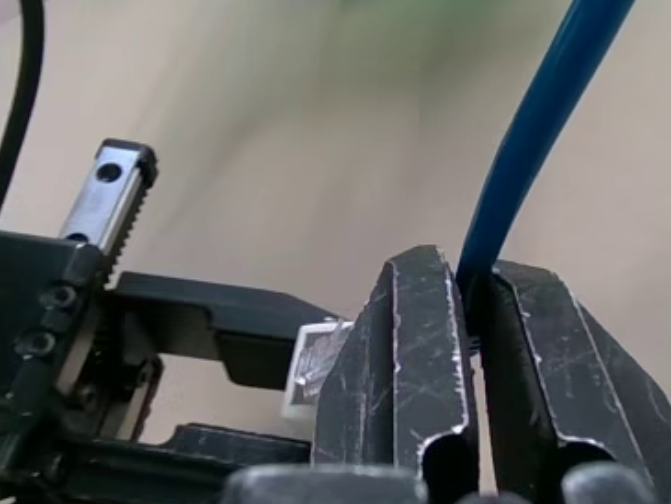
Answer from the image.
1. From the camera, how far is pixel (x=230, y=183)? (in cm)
Looks like 24.0 cm.
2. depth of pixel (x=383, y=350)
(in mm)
Maybe 75 mm.
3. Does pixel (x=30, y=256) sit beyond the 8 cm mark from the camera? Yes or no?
yes
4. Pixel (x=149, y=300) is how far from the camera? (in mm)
151 mm.
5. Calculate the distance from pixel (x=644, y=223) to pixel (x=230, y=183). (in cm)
My estimate is 13.9 cm.
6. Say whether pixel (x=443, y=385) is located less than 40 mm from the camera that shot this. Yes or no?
no
